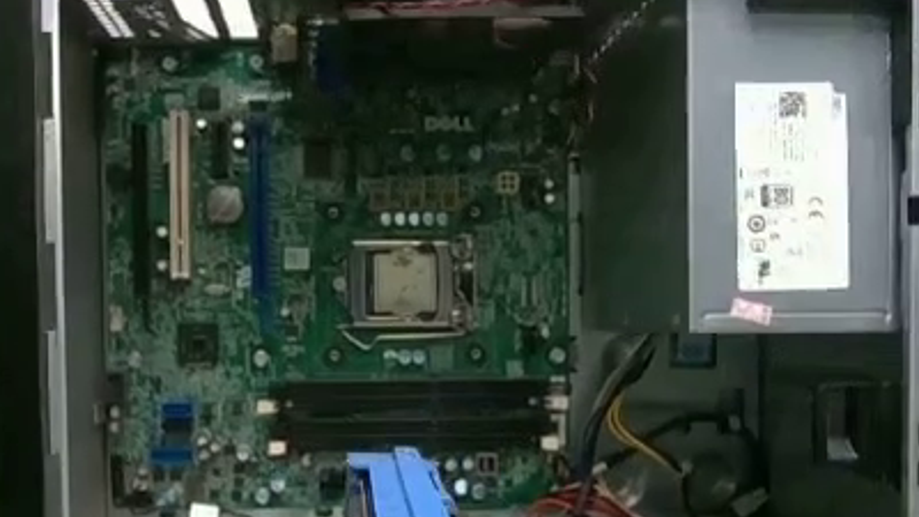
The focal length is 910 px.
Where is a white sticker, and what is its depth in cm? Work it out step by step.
Pixel: (791, 184)
Endpoints: (792, 83), (792, 290)
Size in the image = 290 - 83 = 207 px
Actual size ≈ 7.8 cm
Depth = focal length × actual size / size in the image = 910 × 7.8 / 207 = 34.3 cm
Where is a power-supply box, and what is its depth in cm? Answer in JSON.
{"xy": [676, 127], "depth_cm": 35.3}
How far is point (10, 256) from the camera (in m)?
0.32
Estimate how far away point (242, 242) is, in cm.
48.2
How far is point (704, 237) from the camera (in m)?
0.34
